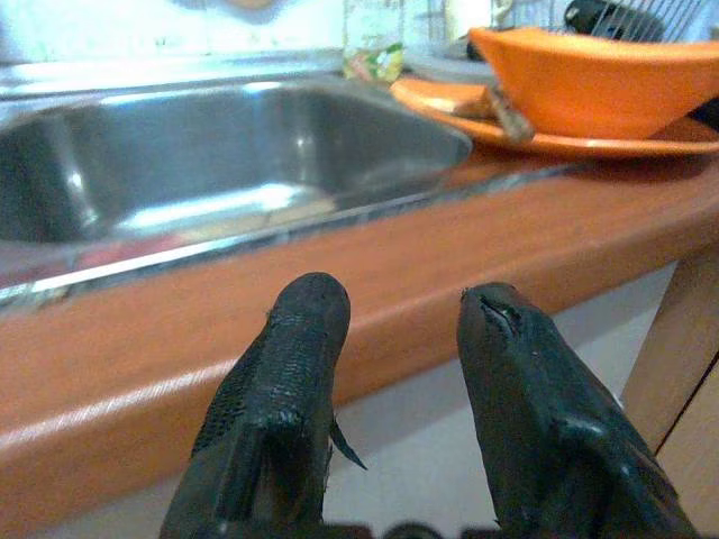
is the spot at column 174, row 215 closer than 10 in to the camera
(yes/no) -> No.
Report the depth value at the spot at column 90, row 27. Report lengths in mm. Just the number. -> 533
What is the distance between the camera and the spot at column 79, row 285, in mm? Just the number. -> 170
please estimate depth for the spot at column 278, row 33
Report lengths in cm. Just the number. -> 63.4
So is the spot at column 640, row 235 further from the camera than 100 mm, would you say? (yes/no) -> Yes.
